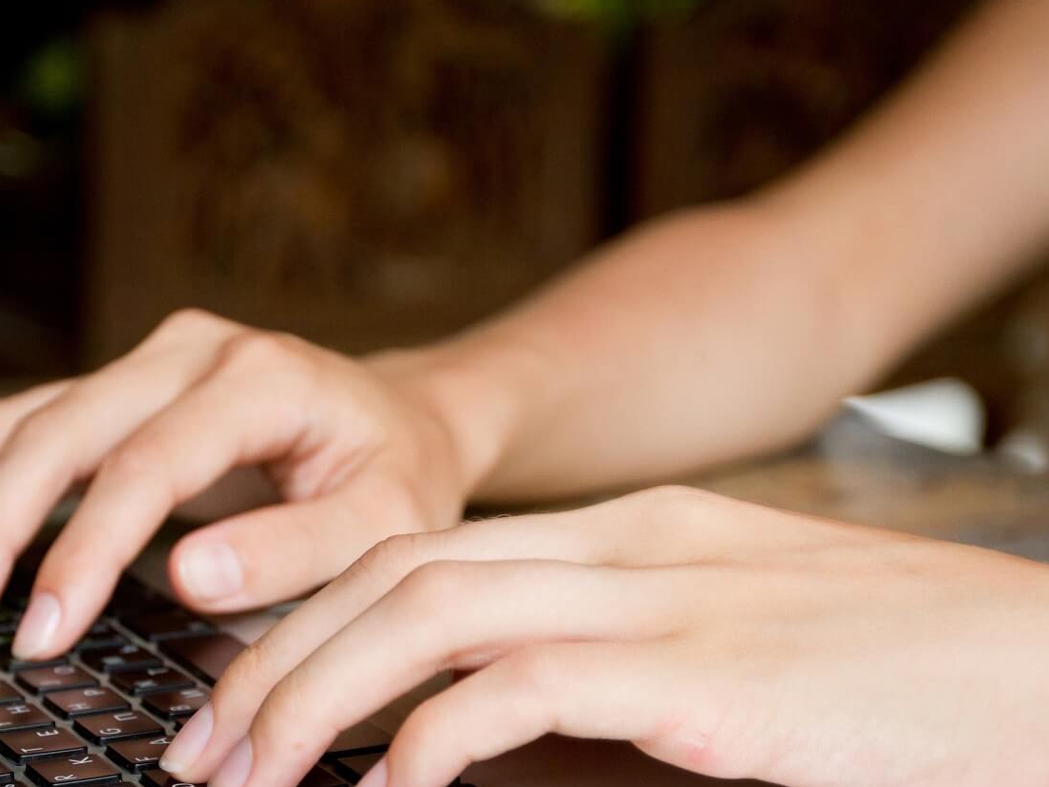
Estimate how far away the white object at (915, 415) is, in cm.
292.8
